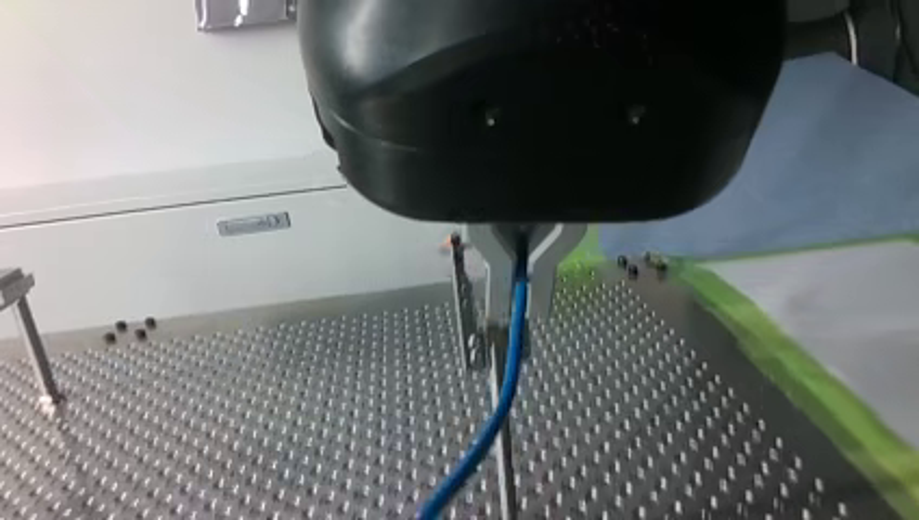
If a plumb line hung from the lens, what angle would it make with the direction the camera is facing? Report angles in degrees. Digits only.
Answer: 72
